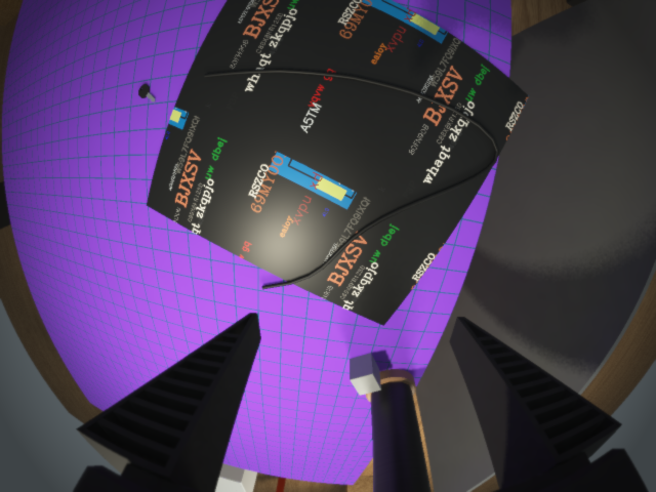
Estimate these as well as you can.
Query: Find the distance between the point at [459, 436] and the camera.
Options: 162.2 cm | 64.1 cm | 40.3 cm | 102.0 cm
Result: 64.1 cm
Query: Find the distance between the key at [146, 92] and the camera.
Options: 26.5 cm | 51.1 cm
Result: 26.5 cm
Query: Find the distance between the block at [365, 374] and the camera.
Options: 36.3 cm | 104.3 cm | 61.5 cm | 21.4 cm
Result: 36.3 cm
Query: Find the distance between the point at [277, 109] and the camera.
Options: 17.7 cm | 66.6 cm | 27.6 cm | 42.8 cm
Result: 27.6 cm
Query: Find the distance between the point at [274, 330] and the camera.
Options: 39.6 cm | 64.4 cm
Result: 39.6 cm
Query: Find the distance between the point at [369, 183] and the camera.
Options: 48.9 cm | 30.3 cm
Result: 30.3 cm
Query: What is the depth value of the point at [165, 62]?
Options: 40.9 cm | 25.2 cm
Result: 25.2 cm
